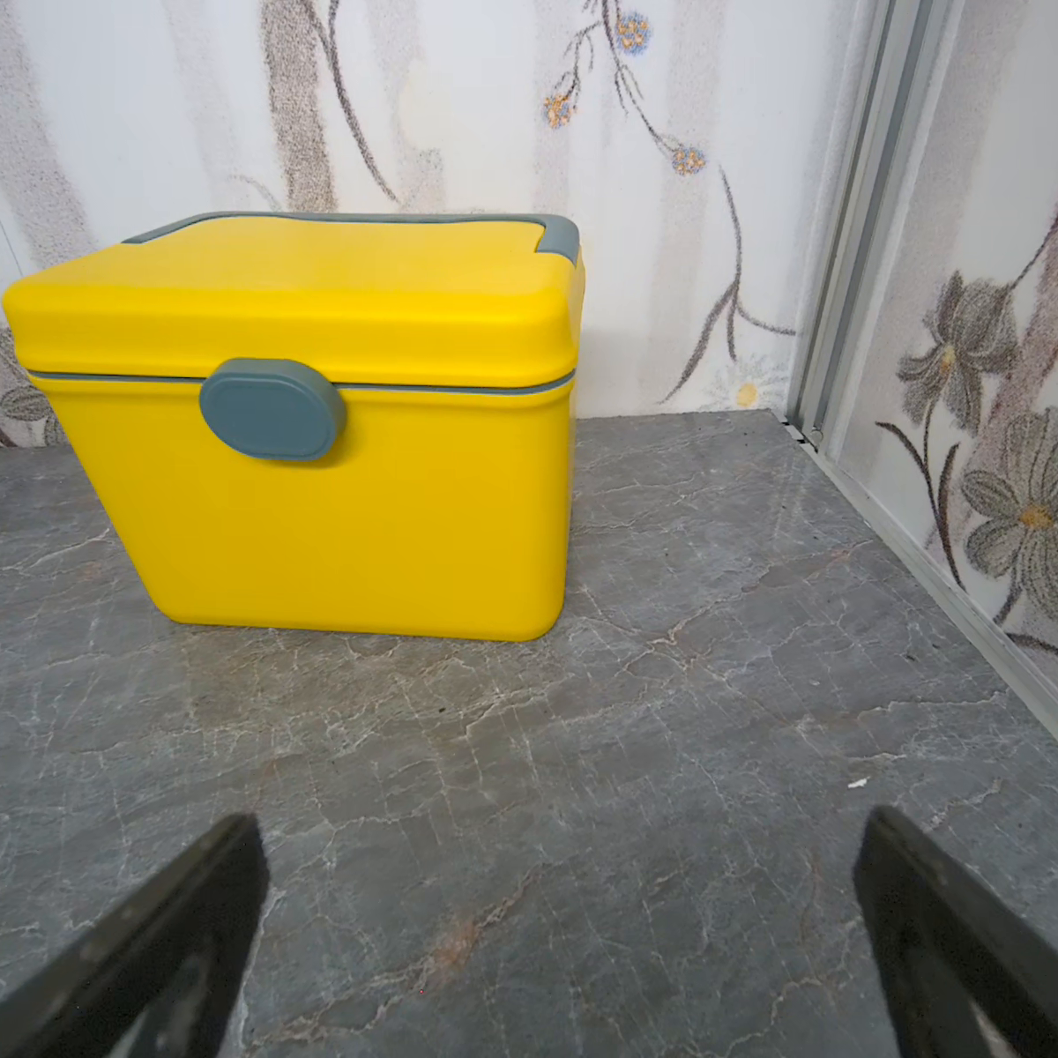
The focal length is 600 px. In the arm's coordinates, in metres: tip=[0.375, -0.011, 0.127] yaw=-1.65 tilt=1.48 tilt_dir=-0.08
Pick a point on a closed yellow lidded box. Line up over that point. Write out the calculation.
Closed yellow lidded box: at (350, 513)
Where the gripper would land: below the image
Gap right in the image ≈ -0.081 m
Gap up in the image ≈ 0.147 m
Image right, in the arm's axes = (cos(yaw), sin(yaw)) = (cos(-1.65), sin(-1.65)) = (-0.079, -0.997)
Image up, in the arm's axes = (-sin(yaw), cos(yaw)) = (0.997, -0.079)
Move = gap right · image right + gap up · image up = -0.081 · (-0.079, -0.997) + 0.147 · (0.997, -0.079) = (0.153, 0.069) m
Target = tip + move = (0.375, -0.011) + (0.153, 0.069) = (0.528, 0.058) m
Distance to move = √(0.153² + 0.069²) = 0.168 m
Lined up to begin with (within 0.02 m)? 0.168 ≥ 0.02, so no
